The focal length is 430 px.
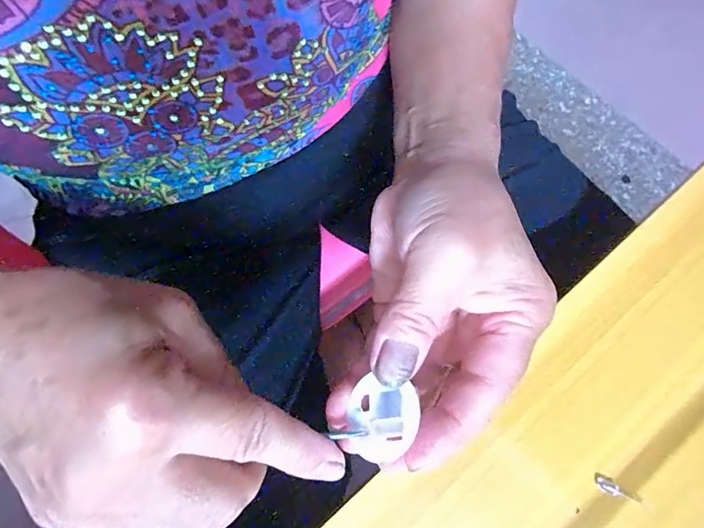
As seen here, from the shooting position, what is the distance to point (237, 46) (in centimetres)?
16.5

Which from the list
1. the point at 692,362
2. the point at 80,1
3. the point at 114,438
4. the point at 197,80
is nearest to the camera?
the point at 114,438

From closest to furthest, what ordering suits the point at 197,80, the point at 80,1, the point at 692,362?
1. the point at 80,1
2. the point at 197,80
3. the point at 692,362

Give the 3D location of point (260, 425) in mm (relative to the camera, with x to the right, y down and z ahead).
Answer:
(-30, 55, 147)

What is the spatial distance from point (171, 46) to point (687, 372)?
289 millimetres

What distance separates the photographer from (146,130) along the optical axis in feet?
0.58

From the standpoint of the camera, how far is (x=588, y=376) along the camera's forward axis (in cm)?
22.7

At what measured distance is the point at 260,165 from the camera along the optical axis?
26.2cm

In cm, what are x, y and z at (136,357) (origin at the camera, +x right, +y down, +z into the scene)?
(-6.2, 2.7, 12.8)

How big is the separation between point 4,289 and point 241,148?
4.10 inches

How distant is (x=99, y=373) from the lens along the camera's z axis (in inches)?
4.83

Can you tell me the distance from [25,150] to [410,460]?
0.18 m

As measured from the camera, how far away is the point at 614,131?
2.808 feet

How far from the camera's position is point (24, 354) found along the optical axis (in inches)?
5.02

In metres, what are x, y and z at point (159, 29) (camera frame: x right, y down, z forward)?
(-0.066, -0.082, 0.154)

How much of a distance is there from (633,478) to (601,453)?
0.02m

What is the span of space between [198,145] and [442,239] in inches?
4.44

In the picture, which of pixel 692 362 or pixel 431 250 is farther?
pixel 692 362

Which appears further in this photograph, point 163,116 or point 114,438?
point 163,116

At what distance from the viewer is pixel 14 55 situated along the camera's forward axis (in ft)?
0.48

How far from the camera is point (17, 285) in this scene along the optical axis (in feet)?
0.45

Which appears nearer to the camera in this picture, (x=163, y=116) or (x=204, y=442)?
(x=204, y=442)

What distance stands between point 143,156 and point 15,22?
57 millimetres
